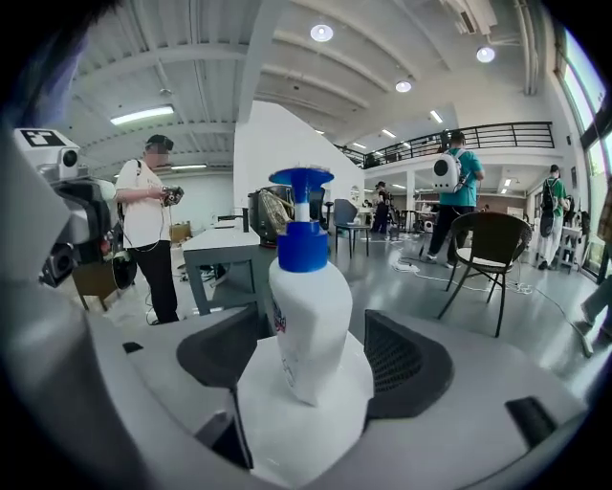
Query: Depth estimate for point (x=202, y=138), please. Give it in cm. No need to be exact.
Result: Estimated at 281 cm.
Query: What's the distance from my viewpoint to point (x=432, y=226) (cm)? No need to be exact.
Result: The camera is 405 cm from point (x=432, y=226).
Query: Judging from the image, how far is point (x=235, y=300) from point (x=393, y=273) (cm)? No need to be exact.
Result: That's roughly 147 cm.
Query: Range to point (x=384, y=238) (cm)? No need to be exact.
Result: About 314 cm from the camera.
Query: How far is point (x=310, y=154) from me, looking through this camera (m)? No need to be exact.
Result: Somewhere near 3.71 m.
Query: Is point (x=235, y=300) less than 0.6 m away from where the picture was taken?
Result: nope
